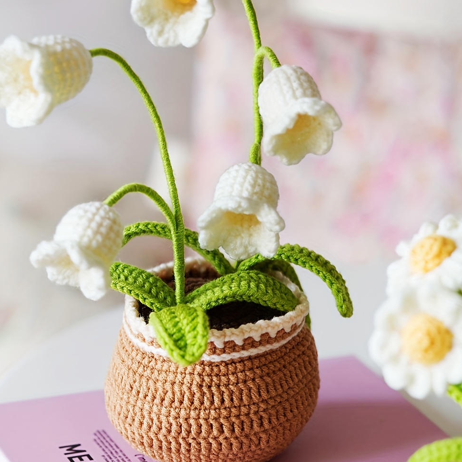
### The brown crochet pot is how far from the camera? Report lengths in mm.
498 millimetres

### Is point column 231, row 237 or is point column 351, row 343 the farther one from the camera?
point column 351, row 343

### Tell me the distance between the brown crochet pot at column 214, row 391 and the green crochet stem at column 167, row 170. Report lengths in mm.
95 millimetres

### Along the viewing direction, how far away is point column 348, row 369? Report lengths in mm.
645 millimetres

